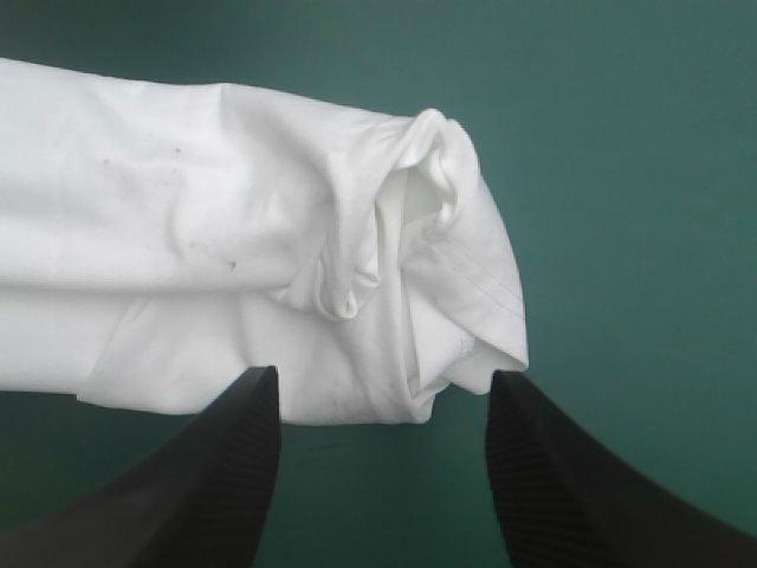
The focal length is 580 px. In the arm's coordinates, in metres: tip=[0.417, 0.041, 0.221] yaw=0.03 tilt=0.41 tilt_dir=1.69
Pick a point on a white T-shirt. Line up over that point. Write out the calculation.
White T-shirt: at (390, 292)
Spot straight below the gripper: (389, 342)
Offset right in the picture ≈ 0.000 m
Offset up in the picture ≈ 0.023 m
Picture right, in the arm's axes = (cos(yaw), sin(yaw)) = (cos(0.03), sin(0.03)) = (1.000, 0.030)
Picture up, in the arm's axes = (-sin(yaw), cos(yaw)) = (-0.030, 1.000)
Move = offset right · picture right + offset up · picture up = 0.000 · (1.000, 0.030) + 0.023 · (-0.030, 1.000) = (-0.001, 0.023) m
New position = tip + move = (0.417, 0.041) + (-0.001, 0.023) = (0.416, 0.064) m
Length of the move = √((-0.001)² + 0.023²) = 0.023 m
Lined up to begin with (within 0.02 m)? 0.023 ≥ 0.02, so no
